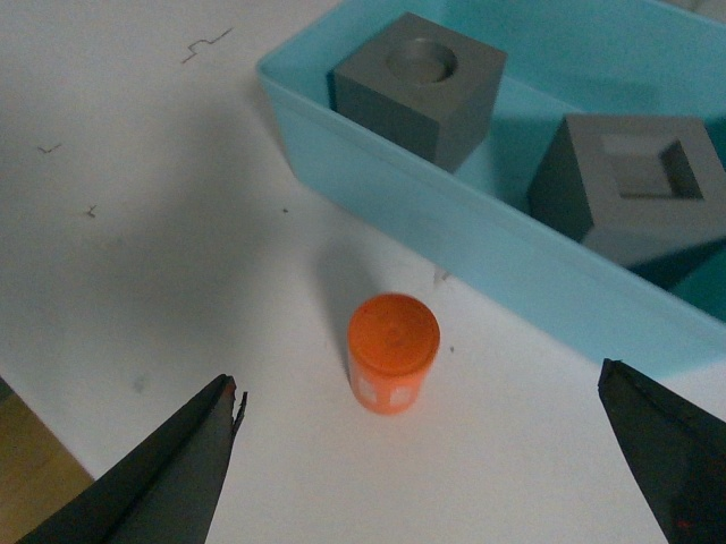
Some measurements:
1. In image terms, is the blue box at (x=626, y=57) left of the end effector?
No
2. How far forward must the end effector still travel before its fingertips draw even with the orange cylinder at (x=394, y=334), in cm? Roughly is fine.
Approx. 10 cm.
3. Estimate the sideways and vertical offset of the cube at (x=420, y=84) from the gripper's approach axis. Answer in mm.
Aligning the claw with the cube at (x=420, y=84) in the gripper's frame takes 32 mm right and 28 mm up.
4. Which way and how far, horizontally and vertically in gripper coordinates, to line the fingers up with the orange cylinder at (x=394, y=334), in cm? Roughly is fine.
To center the orange cylinder at (x=394, y=334) on the tool axis, the gripper moves 1 cm right and 7 cm down.
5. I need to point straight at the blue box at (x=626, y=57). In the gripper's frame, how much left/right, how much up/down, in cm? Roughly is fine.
The alignment correction needed for the blue box at (x=626, y=57) in the gripper's own frame is 20 cm right and 4 cm up.
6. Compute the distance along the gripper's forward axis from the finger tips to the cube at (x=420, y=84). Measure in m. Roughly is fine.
0.28 m along the approach axis.
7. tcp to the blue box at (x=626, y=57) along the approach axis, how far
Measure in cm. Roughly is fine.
31 cm forward.
